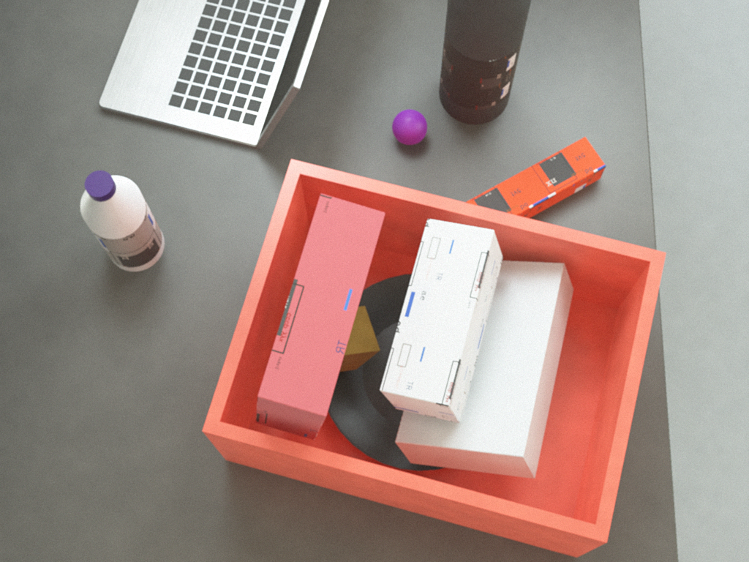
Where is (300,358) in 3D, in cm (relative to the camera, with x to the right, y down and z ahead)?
(-6.8, 7.0, 101.2)

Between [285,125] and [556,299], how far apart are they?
16.68 inches

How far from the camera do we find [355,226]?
105.2 cm

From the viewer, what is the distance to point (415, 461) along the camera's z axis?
116.5 cm

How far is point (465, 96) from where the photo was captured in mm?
1306

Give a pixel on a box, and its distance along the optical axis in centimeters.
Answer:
(318, 317), 102.4 centimeters

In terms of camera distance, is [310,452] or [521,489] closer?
[310,452]

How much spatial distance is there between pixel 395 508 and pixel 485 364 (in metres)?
0.203

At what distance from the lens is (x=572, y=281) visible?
1243mm

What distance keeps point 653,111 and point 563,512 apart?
4.338ft

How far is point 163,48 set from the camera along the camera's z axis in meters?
1.393

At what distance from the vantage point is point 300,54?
1.215 meters

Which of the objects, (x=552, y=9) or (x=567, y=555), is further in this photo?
(x=552, y=9)

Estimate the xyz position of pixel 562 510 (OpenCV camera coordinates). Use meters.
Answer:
(0.206, 0.251, 1.216)

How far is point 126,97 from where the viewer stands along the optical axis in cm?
137.2

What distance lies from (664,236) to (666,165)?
159 millimetres

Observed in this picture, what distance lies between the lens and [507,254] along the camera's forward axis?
121.9cm

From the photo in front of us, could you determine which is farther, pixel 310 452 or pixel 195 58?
pixel 195 58
